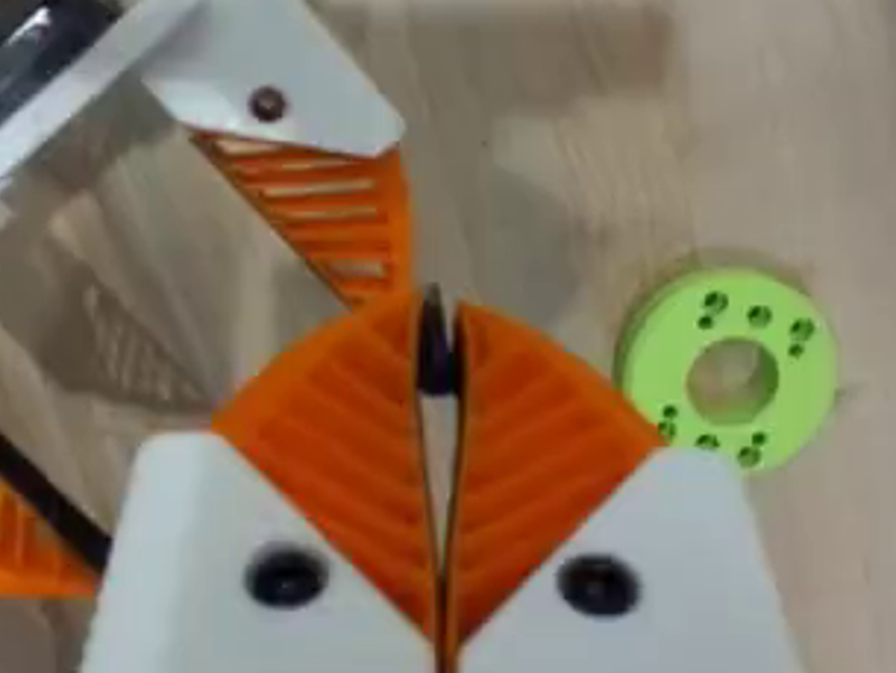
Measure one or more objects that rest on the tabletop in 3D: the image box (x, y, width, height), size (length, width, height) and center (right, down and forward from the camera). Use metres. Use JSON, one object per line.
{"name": "green plastic ring", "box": [617, 270, 220, 200], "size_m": [0.087, 0.075, 0.021], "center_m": [0.114, 0.009, 0.444]}

